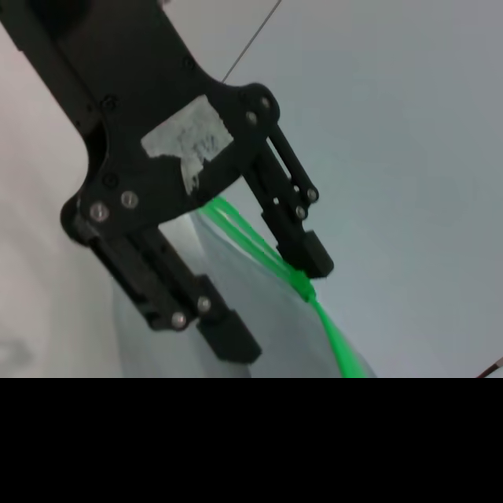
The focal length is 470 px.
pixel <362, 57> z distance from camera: 45.0 centimetres
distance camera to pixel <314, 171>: 48.9 centimetres
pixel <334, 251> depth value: 47.9 centimetres
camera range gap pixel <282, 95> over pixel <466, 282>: 11.5 centimetres
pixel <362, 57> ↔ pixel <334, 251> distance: 18.9 centimetres
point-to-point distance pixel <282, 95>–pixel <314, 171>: 9.2 centimetres
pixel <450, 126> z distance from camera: 40.1 centimetres
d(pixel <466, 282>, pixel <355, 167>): 13.9 centimetres
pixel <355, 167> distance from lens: 46.0 centimetres
